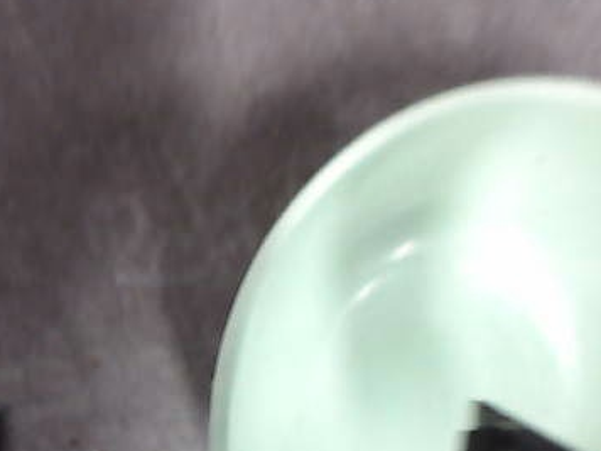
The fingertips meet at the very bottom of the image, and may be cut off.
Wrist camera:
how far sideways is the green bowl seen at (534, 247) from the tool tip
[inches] right: 2.9
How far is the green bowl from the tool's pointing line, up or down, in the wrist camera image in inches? up: 0.4
